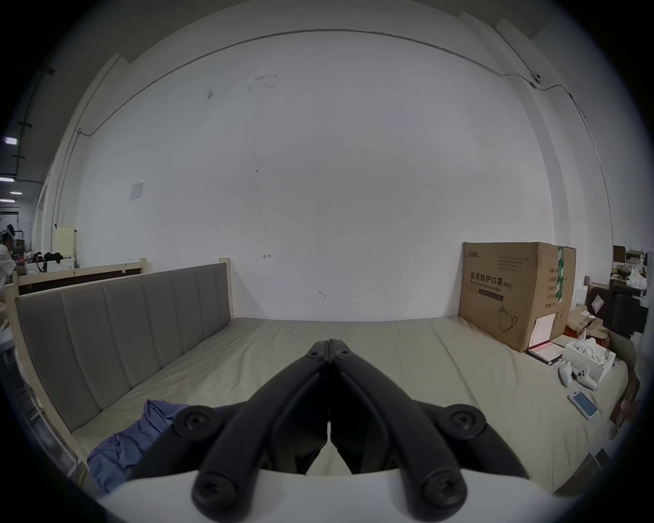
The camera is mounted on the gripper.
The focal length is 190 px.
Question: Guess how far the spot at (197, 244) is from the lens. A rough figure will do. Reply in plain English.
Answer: Its depth is about 113 cm.

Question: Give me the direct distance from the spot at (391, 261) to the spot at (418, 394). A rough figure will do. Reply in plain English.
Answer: Around 78 cm, point to point.

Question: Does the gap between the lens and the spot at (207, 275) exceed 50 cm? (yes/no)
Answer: yes

